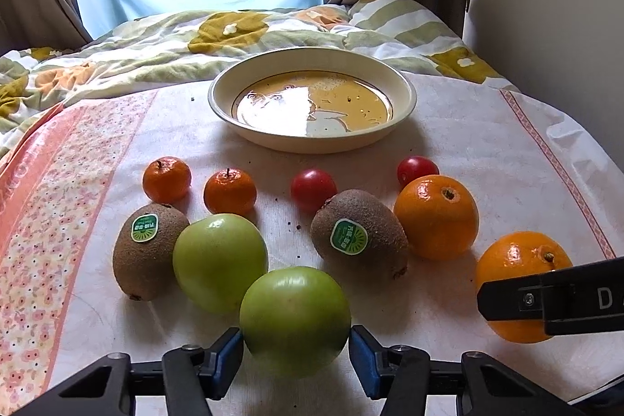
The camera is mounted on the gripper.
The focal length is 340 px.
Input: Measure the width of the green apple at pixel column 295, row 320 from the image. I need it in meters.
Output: 0.046 m
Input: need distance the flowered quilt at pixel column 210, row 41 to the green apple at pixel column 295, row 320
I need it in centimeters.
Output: 101.7 cm
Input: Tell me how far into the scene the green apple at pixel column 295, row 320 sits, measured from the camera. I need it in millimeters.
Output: 128 mm
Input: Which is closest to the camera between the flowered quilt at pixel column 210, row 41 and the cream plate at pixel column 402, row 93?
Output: the cream plate
